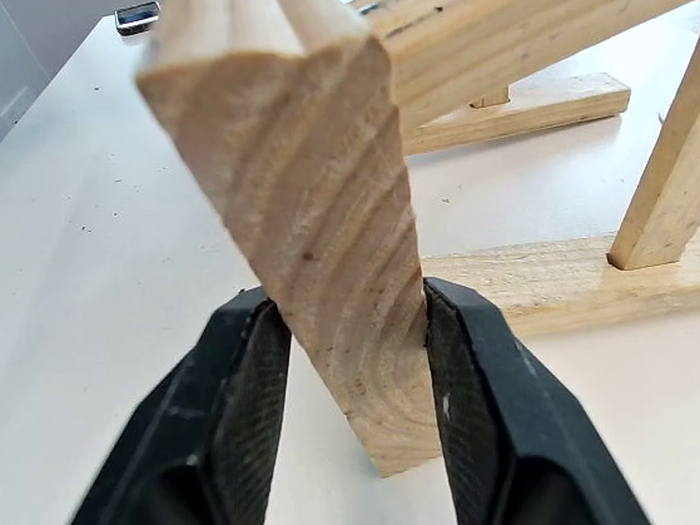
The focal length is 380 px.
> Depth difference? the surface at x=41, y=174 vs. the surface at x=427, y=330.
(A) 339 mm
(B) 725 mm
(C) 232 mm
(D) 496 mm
C
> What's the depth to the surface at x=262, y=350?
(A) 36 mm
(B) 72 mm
B
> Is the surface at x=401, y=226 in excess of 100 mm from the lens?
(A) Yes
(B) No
B
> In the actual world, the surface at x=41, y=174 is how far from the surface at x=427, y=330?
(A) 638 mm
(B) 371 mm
B
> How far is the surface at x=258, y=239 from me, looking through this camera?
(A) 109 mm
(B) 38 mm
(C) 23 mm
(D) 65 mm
D
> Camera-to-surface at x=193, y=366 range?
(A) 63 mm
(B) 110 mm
A
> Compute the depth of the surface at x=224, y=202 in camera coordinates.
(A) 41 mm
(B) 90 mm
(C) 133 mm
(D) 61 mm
D
